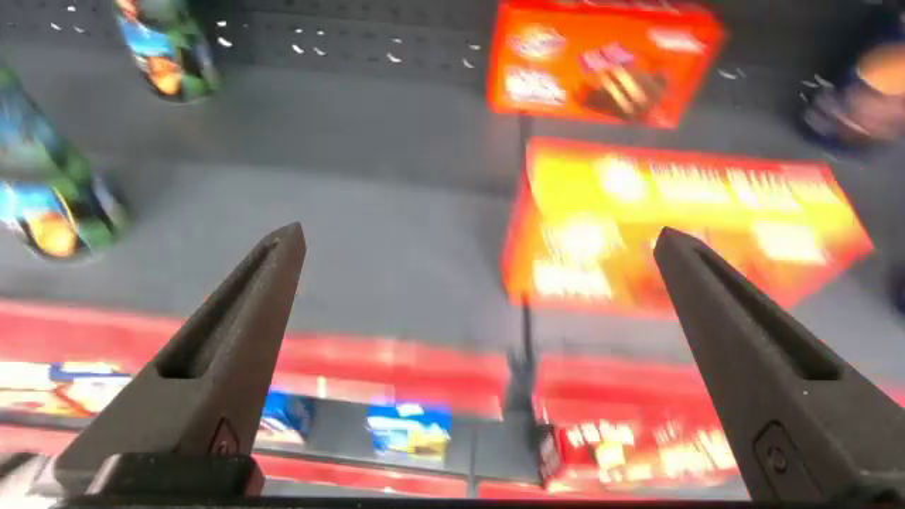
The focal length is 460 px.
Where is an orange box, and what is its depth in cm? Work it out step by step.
Position in the image: (604, 61)
Edges: (494, 47), (708, 68)
Size in pixels = sqrt((708 - 494)**2 + (68 - 47)**2) = 215 px
Physical size ~ 18.8 cm
Distance from the camera = focal length * physical size / size in pixels = 460 * 18.8 / 215 = 40.2 cm
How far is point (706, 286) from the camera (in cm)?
9.9
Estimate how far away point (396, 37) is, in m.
0.437
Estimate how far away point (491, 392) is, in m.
0.299
